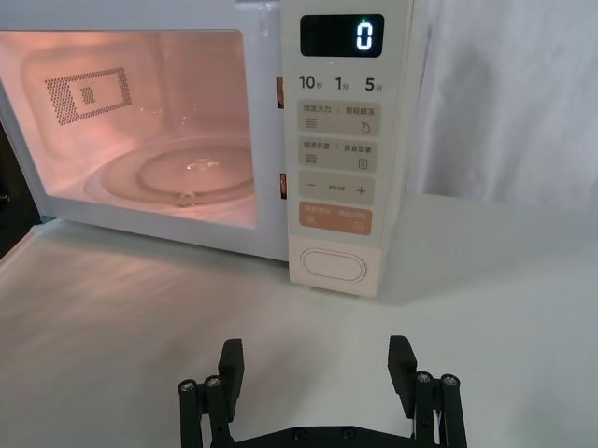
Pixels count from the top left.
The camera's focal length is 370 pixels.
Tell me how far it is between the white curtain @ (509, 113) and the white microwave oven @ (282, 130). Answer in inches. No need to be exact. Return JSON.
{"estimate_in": 16}
